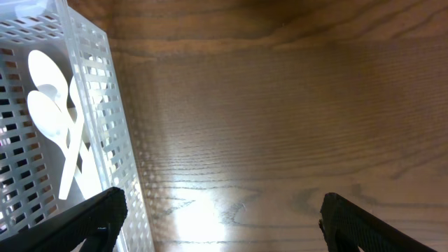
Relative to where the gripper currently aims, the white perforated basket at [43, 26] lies 176 millimeters left and 67 millimeters up.
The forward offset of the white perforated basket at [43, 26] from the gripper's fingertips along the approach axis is 167 millimeters.
